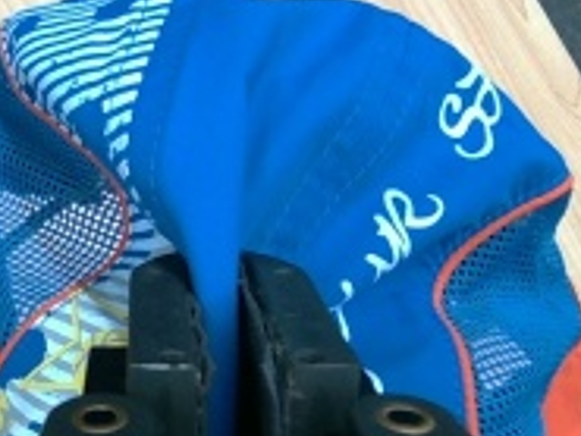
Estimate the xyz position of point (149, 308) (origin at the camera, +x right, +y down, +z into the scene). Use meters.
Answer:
(-0.019, 0.012, 0.088)

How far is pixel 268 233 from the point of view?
0.138 m

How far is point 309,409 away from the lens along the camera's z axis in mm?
76

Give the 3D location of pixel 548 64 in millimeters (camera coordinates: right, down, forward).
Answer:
(170, -103, 515)

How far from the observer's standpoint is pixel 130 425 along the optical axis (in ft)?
0.218

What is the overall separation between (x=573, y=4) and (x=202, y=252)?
1.469m

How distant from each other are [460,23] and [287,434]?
0.468m

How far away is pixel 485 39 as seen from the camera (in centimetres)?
50.5

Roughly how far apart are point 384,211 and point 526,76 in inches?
15.22

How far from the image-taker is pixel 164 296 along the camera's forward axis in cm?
9.3

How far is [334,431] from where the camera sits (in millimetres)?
76

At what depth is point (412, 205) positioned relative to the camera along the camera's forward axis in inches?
6.15

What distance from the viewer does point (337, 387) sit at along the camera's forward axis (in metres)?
0.077

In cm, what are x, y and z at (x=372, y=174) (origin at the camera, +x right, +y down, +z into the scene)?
(1.7, -0.9, 15.5)

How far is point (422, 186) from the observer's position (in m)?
0.158
